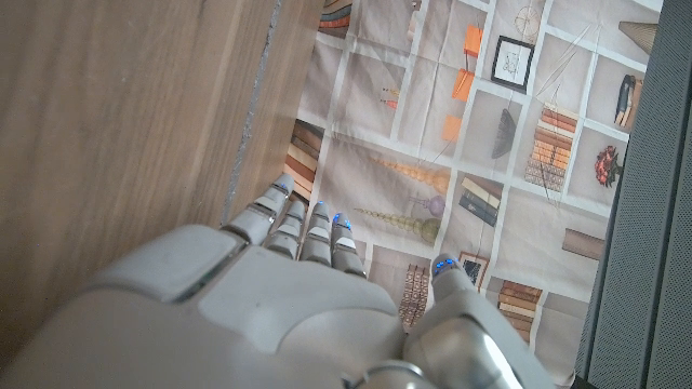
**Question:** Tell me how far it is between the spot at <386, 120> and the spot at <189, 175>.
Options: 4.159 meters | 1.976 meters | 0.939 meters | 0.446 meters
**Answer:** 0.446 meters

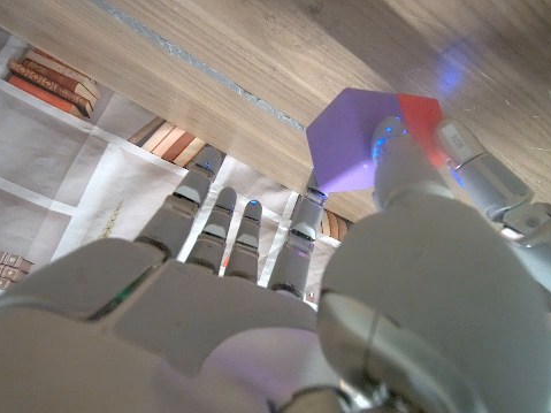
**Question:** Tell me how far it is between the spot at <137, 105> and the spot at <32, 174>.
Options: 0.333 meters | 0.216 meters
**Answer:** 0.216 meters

